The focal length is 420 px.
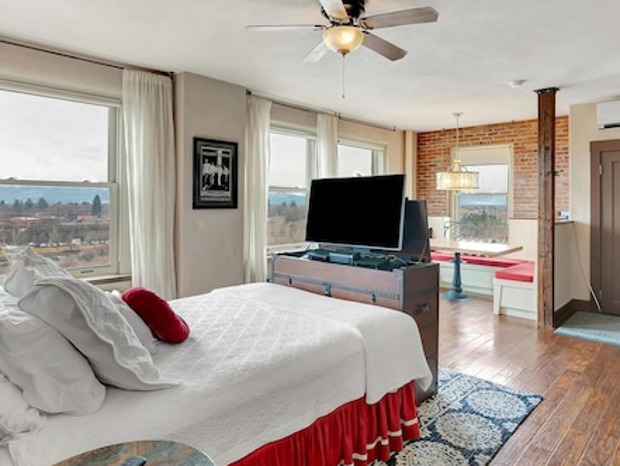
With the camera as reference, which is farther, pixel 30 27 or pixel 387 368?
pixel 30 27

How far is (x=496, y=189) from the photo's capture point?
253 inches

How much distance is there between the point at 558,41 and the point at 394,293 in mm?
2294

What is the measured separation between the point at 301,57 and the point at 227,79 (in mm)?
1020

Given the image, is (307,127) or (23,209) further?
(307,127)

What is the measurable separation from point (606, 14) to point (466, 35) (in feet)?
2.88

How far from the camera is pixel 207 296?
2798 millimetres

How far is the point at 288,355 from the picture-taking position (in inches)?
71.3

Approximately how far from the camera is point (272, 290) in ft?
9.52

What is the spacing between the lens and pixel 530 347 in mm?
3850

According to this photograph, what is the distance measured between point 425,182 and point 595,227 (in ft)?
9.38

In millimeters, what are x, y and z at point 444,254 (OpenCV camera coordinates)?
(2093, 321, 6410)

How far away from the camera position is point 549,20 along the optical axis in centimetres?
263

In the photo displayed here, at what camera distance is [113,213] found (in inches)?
158

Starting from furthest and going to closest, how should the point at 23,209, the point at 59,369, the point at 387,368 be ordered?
the point at 23,209 > the point at 387,368 > the point at 59,369

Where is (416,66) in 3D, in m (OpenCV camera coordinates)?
(0.96, -1.49, 3.67)

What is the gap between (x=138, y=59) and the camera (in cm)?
370

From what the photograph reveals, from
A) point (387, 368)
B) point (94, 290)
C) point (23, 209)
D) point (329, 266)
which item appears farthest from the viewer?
point (23, 209)

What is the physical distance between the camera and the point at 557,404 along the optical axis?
2738 mm

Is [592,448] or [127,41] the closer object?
[592,448]

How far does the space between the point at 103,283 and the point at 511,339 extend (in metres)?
3.79

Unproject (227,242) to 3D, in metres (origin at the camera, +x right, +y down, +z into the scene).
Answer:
(-0.84, 0.09, 4.47)

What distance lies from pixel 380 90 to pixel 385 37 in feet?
4.94
